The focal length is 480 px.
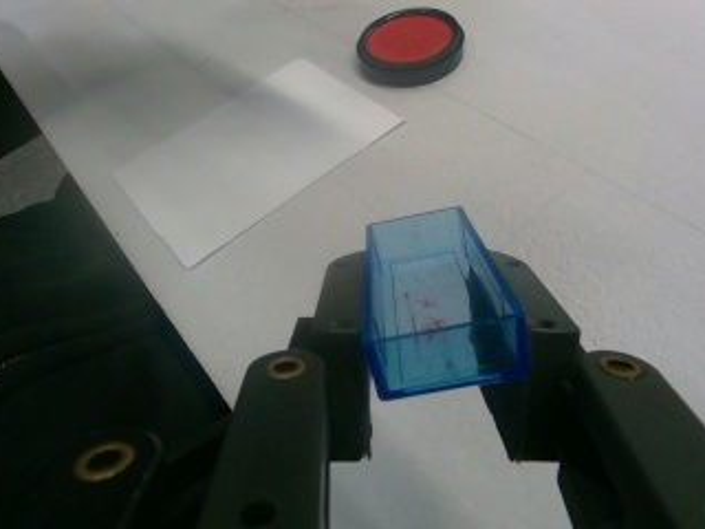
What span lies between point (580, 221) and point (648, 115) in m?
0.09

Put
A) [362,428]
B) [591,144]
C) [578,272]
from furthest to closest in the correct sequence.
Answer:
[591,144] > [578,272] > [362,428]

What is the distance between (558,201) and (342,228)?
0.11 meters

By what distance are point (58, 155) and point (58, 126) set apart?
0.03m

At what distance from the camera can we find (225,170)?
0.28 meters

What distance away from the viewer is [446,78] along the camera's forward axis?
0.29m

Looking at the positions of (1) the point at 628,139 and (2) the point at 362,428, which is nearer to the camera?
(2) the point at 362,428

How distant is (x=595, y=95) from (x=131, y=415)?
11.37 inches

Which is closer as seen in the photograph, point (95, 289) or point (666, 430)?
point (666, 430)

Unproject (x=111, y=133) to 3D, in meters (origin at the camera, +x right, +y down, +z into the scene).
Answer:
(-0.158, -0.086, 0.323)

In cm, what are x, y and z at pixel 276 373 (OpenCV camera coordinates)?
(-1.1, 1.6, 7.2)

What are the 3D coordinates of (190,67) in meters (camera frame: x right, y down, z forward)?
(-0.116, -0.143, 0.352)

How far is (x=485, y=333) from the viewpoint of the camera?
7.3 cm

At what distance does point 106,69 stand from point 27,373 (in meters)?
0.25

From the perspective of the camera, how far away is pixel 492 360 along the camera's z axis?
73 millimetres

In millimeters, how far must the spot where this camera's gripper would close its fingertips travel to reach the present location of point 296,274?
126

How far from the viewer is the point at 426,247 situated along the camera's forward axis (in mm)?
133

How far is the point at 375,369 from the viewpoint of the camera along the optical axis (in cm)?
7.5

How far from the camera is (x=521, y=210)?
227 mm

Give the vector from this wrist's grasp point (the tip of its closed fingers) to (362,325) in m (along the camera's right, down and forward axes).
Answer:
(-0.014, 0.004, -0.032)

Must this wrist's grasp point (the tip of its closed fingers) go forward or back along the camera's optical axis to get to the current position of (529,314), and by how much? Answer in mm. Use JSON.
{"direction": "back", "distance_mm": 35}

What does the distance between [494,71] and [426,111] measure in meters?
0.05

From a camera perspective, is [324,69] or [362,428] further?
[324,69]

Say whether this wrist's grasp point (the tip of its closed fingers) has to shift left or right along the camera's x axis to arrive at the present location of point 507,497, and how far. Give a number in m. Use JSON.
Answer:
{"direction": "right", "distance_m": 0.038}

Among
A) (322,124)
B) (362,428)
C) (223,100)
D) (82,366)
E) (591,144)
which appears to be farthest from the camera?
(223,100)

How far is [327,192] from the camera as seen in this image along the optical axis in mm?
258

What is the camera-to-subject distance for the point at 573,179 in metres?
0.23
